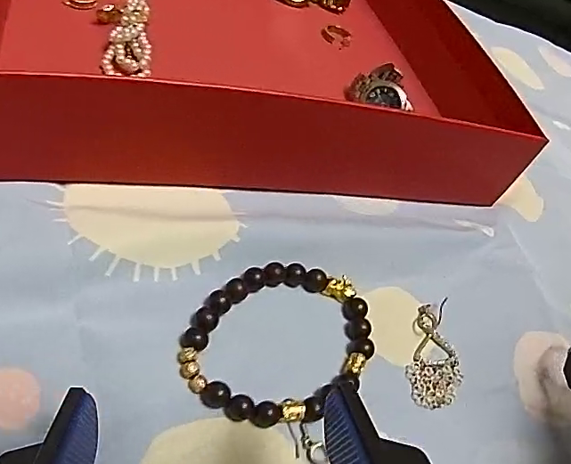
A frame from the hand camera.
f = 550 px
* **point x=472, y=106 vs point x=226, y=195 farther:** point x=472, y=106
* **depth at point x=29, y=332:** 5.8 in
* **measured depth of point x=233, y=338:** 6.8 in
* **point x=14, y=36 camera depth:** 8.8 in
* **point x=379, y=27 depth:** 13.7 in
